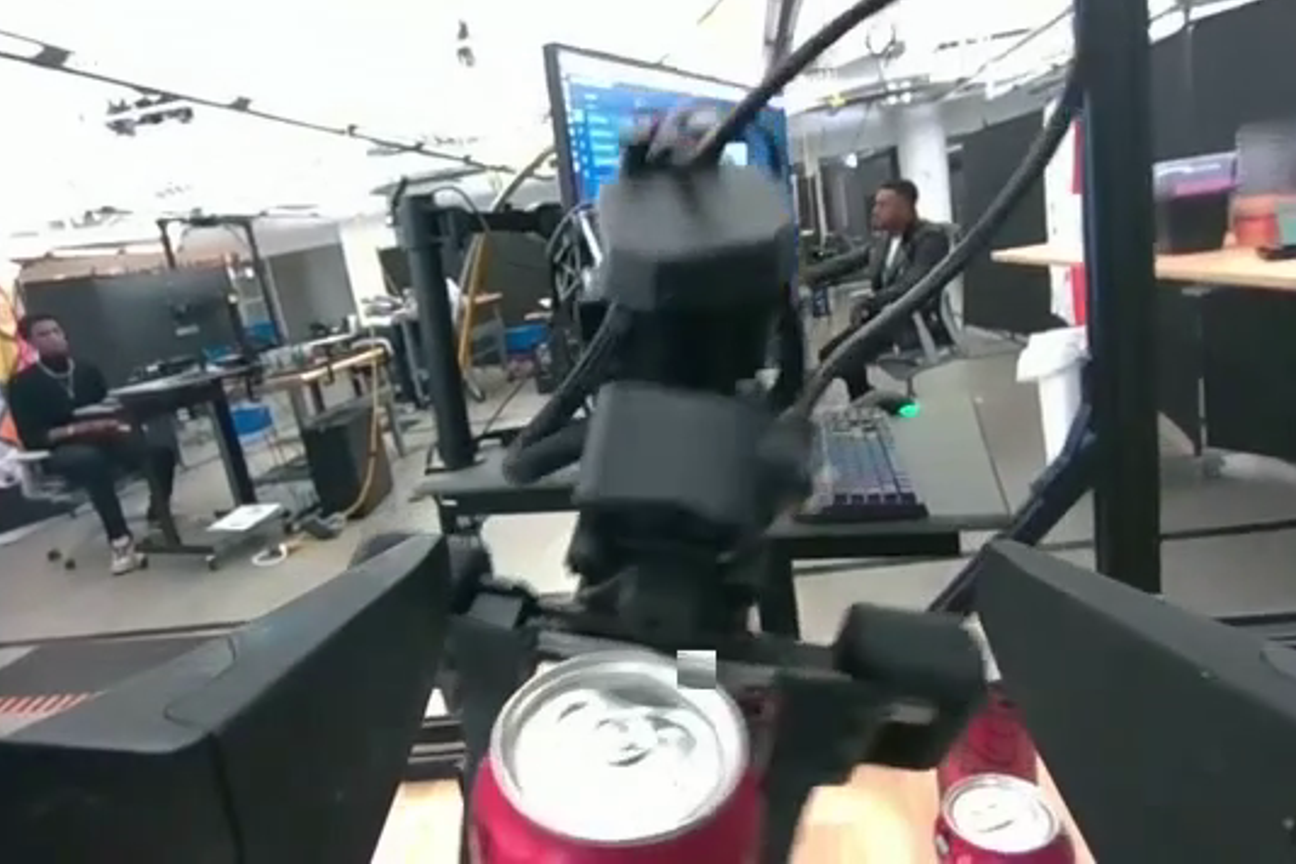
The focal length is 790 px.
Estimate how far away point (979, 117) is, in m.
4.79
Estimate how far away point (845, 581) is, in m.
2.81
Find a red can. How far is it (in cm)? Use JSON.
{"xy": [615, 777], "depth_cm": 16.5}
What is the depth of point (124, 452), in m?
3.91
